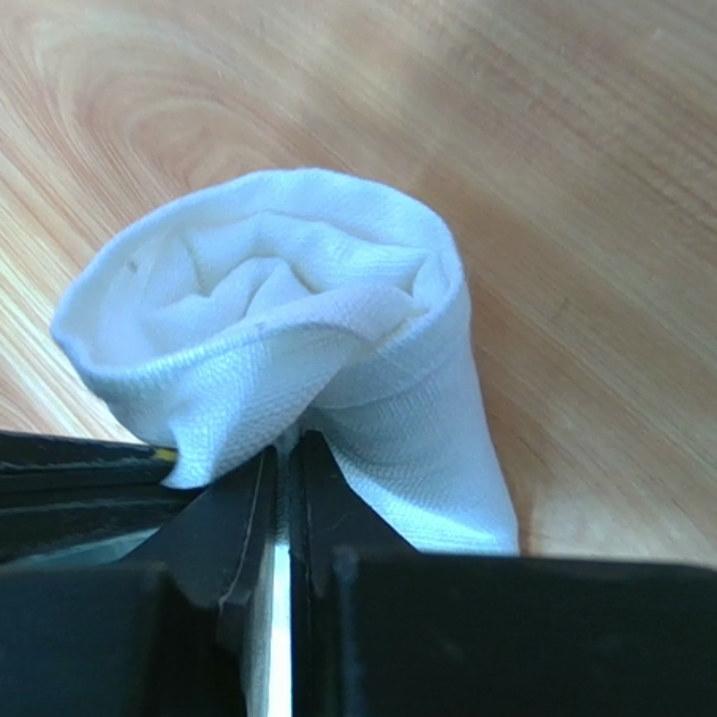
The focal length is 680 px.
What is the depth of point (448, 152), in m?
0.128
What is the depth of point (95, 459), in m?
0.101
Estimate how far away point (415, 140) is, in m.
0.131
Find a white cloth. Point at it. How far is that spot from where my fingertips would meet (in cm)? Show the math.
Where the fingertips would meet: at (278, 442), depth ≈ 14.9 cm
White cloth: at (263, 317), depth ≈ 10.0 cm
Ahead = object depth - fingertip depth = 10.0 - 14.9 = -4.9 cm
Right of the fingertips ≈ -0.2 cm
Down from the fingertips ≈ -2.4 cm
Straight-line distance = sqrt(ahead^2 + right^2 + down^2) = sqrt((-4.9)^2 + (-0.2)^2 + (-2.4)^2) = 5.5 cm
